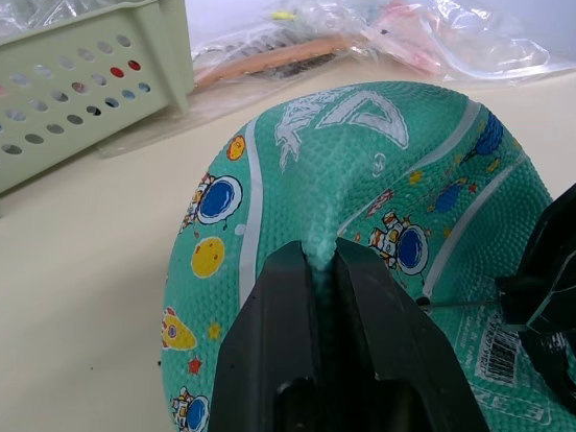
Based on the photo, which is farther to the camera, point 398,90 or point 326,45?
point 326,45

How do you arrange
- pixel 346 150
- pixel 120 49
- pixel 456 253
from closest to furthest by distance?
pixel 346 150 < pixel 456 253 < pixel 120 49

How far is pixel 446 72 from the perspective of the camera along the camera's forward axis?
487 mm

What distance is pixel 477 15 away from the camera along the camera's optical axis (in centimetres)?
55.7

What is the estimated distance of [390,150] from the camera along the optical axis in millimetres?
114

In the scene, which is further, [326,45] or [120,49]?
[326,45]

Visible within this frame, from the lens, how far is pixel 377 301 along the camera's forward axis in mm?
70

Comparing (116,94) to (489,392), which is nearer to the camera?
(489,392)

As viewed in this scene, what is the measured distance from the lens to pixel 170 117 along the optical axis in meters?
0.390

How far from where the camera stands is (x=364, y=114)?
0.116 meters

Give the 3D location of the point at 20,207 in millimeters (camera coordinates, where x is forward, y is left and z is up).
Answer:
(301, 203, 7)

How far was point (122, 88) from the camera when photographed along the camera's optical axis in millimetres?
330

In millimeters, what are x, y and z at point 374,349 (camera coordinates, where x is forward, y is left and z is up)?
(62, -13, -20)

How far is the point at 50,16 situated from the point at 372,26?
1.257 feet

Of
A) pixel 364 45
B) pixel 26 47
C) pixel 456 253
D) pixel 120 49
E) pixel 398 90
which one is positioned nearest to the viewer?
pixel 398 90

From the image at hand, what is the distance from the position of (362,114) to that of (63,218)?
10.20 inches

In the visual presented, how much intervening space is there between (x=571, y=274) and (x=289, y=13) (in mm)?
568

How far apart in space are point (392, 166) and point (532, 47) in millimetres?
534

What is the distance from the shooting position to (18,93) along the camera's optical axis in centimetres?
26.6

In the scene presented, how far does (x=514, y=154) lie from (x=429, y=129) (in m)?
0.057

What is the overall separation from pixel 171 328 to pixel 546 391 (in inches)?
5.43

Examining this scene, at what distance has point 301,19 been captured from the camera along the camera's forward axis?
1.867 feet

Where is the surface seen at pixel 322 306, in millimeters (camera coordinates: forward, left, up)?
(80, -7, -18)
